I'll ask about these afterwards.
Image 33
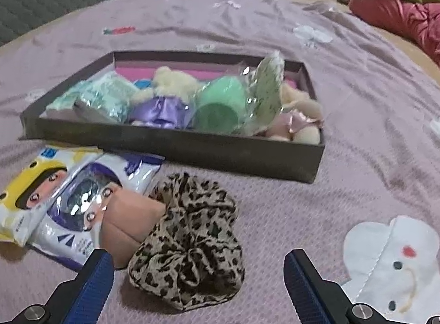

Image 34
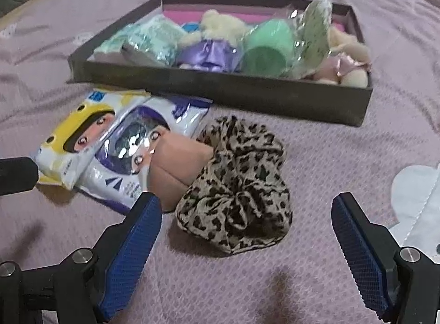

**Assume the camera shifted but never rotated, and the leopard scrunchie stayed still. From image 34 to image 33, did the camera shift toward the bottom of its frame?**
No.

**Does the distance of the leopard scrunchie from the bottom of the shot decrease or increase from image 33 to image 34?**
Increase.

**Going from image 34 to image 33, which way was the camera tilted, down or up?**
Up.

